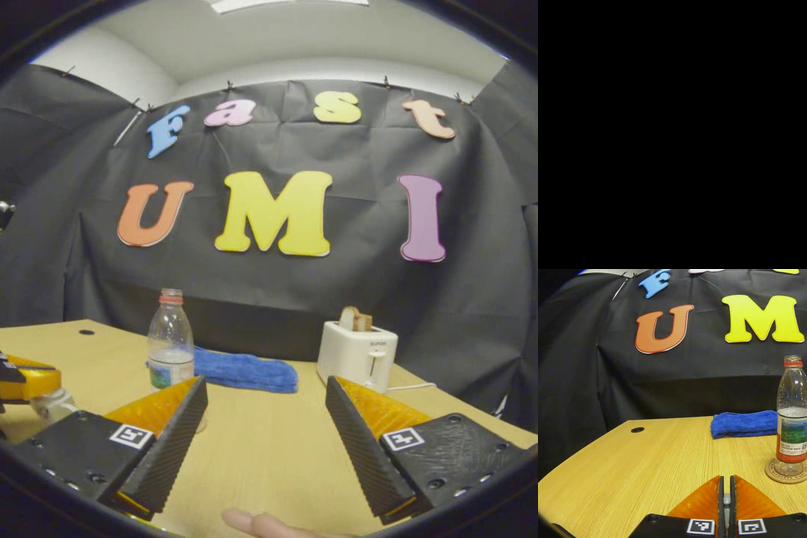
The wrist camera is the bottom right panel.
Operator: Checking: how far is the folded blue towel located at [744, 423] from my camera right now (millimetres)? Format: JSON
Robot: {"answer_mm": 393}
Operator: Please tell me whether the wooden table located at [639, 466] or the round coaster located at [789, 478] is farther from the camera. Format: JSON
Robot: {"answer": "wooden table"}
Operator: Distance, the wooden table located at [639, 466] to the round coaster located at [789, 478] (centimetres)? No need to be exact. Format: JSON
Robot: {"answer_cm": 29}
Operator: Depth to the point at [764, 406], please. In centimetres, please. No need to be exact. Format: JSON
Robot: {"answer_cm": 52}
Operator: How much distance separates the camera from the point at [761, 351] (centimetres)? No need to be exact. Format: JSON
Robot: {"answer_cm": 49}
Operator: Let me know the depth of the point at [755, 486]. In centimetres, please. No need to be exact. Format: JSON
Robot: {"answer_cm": 17}
